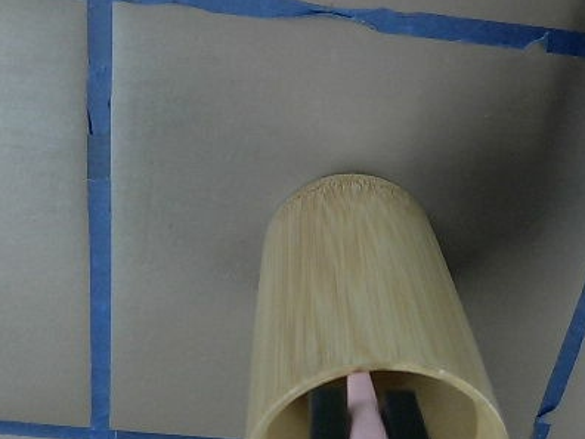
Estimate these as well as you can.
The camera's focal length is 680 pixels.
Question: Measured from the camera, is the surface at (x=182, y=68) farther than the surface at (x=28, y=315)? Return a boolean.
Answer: false

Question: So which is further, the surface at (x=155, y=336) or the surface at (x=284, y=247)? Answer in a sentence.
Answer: Of the surface at (x=155, y=336) and the surface at (x=284, y=247), the one with the larger depth is the surface at (x=155, y=336).

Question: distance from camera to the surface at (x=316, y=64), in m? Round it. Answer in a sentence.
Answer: In camera coordinates, the surface at (x=316, y=64) has a depth of 0.28m.

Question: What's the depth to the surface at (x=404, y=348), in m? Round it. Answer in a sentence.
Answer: From the lens, the surface at (x=404, y=348) is about 0.20m away.

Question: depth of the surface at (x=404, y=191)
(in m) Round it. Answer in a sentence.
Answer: Looking through the camera, the surface at (x=404, y=191) is about 0.30m away.

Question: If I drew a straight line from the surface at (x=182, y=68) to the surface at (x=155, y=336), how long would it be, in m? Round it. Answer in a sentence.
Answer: The actual distance between the surface at (x=182, y=68) and the surface at (x=155, y=336) is close to 0.14m.

